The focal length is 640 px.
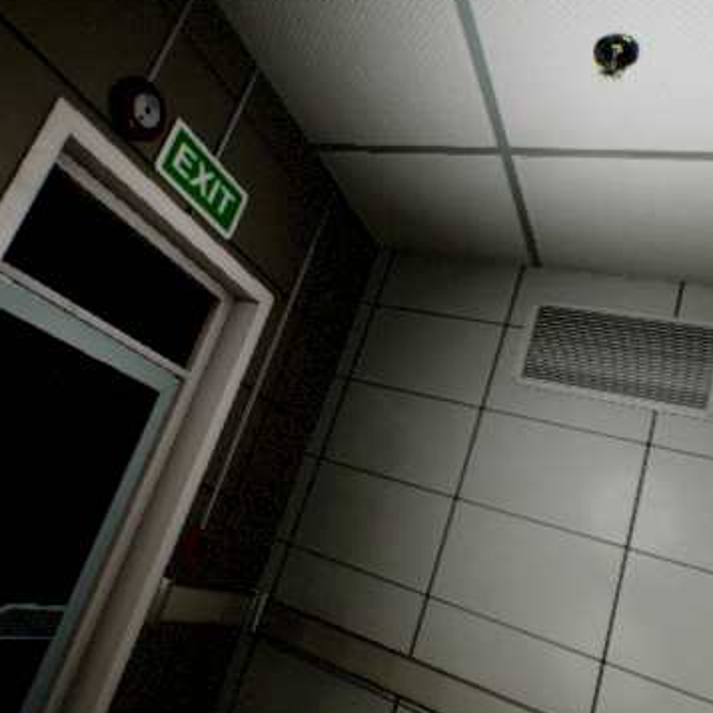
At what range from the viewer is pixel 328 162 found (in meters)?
3.23

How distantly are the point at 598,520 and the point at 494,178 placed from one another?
5.37ft

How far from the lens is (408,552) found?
3205mm

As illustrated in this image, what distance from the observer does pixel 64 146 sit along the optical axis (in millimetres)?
2124

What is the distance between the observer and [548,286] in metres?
3.47

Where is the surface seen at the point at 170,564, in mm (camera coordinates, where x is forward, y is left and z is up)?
(2811, 807, -907)

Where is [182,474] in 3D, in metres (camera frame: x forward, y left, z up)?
(2.80, 0.75, -0.51)

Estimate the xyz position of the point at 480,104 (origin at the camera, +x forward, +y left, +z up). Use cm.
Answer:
(248, -49, 98)

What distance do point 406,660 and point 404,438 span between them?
1080mm

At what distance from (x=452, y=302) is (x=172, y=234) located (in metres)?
1.70

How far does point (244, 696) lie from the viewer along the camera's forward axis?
325 centimetres

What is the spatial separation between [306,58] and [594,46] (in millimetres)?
1119

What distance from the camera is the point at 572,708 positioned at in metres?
2.68

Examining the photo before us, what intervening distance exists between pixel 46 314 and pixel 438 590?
2118 mm

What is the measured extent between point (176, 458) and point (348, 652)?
1.26m

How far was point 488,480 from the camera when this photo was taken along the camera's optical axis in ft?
10.5

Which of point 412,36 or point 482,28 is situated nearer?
point 482,28

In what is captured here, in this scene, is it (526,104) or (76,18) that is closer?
(76,18)

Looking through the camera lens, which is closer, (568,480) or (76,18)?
(76,18)

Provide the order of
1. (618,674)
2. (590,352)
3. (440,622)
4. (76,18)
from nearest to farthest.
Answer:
(76,18) < (618,674) < (440,622) < (590,352)

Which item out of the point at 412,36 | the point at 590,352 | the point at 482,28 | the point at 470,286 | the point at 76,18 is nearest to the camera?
the point at 76,18

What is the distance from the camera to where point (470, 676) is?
2881 millimetres

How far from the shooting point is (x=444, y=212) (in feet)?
10.9
